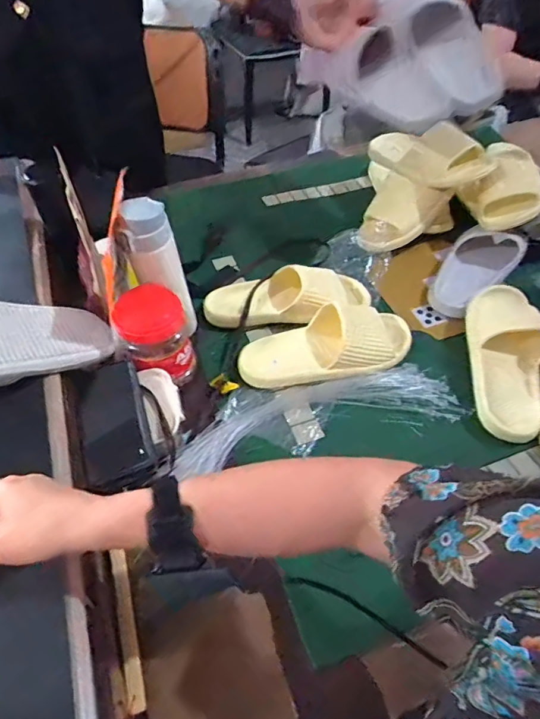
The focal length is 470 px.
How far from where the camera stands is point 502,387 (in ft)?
2.032

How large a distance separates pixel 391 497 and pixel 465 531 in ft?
0.191

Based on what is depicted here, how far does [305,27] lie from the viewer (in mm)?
767

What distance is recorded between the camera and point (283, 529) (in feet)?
1.205

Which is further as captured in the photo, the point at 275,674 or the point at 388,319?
the point at 388,319

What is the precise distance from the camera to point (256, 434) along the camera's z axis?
2.003ft

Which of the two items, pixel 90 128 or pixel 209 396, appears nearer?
pixel 209 396

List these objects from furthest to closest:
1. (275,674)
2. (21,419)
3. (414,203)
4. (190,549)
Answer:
1. (414,203)
2. (21,419)
3. (275,674)
4. (190,549)

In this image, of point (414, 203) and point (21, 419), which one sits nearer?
point (21, 419)

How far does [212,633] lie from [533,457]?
443 millimetres

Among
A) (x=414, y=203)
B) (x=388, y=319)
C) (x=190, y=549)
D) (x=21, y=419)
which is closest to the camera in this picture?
(x=190, y=549)

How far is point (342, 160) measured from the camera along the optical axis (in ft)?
3.903

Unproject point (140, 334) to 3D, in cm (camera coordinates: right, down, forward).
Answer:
(-16.2, -3.2, 58.5)

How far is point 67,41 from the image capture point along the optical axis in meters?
0.796

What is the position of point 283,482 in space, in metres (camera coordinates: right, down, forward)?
(0.011, 0.096, 0.364)

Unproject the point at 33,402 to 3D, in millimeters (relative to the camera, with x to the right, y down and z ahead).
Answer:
(-270, 49, 533)

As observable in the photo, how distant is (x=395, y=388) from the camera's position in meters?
0.655

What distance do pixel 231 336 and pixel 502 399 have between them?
1.278ft

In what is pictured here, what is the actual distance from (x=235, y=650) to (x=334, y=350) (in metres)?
0.385

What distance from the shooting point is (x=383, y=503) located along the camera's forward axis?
35.4cm

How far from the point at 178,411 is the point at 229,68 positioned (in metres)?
2.029

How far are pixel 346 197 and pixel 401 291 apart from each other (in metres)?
0.307

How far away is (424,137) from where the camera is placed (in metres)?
0.867
